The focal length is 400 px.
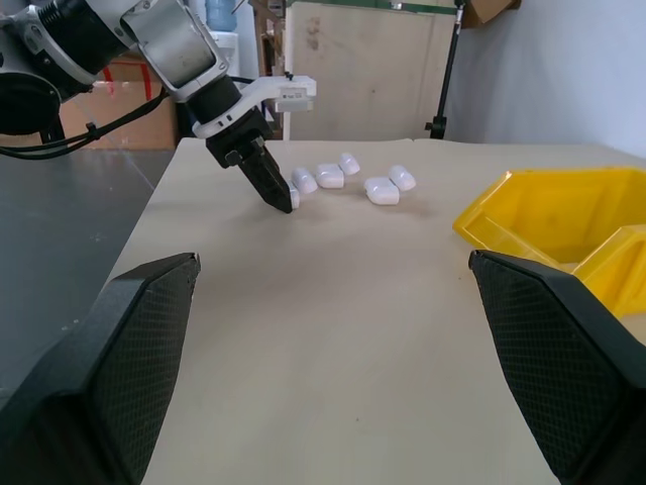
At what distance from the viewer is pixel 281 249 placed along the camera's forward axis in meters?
0.356

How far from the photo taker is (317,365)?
0.234m

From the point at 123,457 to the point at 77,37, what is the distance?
346mm

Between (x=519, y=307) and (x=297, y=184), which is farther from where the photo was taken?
(x=297, y=184)

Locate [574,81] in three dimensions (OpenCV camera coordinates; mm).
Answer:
(577, -354, 872)

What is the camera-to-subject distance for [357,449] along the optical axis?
0.616ft

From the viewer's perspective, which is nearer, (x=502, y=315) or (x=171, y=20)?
(x=502, y=315)

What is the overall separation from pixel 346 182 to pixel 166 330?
1.517 feet

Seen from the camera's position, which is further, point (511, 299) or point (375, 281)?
point (375, 281)

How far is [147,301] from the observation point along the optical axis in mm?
71

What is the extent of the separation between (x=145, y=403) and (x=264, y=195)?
13.71 inches

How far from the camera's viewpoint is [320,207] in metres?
0.445

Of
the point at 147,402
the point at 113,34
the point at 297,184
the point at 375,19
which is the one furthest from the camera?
the point at 375,19

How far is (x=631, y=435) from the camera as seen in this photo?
0.056 m

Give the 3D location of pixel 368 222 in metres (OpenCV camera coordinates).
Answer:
(0.056, -0.019, 0.420)

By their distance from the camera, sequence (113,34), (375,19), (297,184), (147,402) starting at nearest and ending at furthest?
(147,402), (113,34), (297,184), (375,19)

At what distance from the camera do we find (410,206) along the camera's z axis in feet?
1.524

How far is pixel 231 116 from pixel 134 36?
0.096 meters

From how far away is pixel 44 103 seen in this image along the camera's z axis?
0.292 metres

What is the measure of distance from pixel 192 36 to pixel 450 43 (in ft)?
2.863

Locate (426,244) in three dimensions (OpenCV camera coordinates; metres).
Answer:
(0.107, 0.003, 0.385)

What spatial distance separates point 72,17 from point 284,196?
225mm

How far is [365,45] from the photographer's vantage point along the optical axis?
983 mm
